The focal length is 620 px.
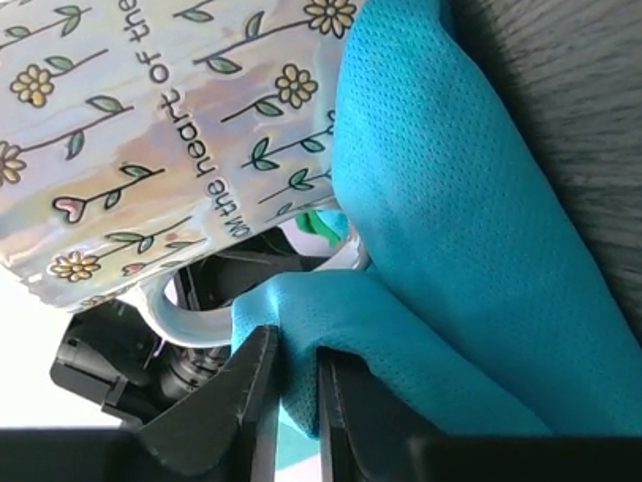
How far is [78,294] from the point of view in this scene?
16.5cm

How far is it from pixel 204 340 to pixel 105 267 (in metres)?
0.067

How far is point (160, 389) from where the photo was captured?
1.447 feet

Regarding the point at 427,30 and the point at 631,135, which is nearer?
the point at 631,135

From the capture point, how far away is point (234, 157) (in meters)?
0.153

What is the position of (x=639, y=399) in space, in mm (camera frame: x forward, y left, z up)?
(107, -55, -27)

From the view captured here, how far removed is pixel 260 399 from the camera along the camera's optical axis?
0.098 metres

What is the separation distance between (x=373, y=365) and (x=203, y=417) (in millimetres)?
38

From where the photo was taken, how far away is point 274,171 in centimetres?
16.0

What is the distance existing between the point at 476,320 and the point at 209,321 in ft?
0.421

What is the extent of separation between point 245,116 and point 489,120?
60mm

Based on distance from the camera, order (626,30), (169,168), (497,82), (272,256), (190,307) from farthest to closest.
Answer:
(190,307) > (272,256) > (169,168) > (497,82) > (626,30)

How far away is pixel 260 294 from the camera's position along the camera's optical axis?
0.154 meters

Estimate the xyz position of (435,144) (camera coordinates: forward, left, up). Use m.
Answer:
(0.117, -0.021, 0.018)

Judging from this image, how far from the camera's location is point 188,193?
155mm

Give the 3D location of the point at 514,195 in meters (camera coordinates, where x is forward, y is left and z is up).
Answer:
(0.113, -0.035, 0.008)

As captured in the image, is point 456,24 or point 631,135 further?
point 456,24

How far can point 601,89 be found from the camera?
9.4 cm

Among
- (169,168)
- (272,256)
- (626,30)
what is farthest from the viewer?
(272,256)

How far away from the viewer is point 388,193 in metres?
0.127

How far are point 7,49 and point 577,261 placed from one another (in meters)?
0.132

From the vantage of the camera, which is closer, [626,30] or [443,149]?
[626,30]

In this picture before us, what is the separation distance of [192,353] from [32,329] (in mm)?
496
